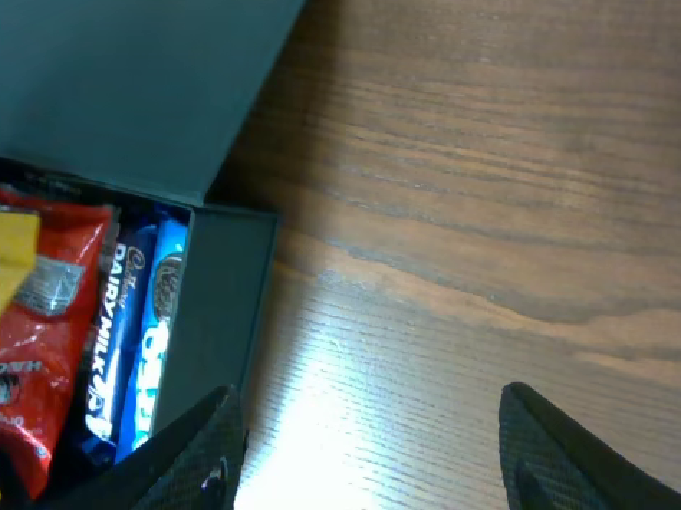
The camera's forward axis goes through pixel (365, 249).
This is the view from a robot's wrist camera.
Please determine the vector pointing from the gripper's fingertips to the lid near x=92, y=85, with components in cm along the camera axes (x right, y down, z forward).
[-12.7, -11.1, 12.2]
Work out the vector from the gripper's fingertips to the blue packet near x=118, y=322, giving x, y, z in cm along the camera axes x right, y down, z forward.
[-13.0, 0.4, 15.1]
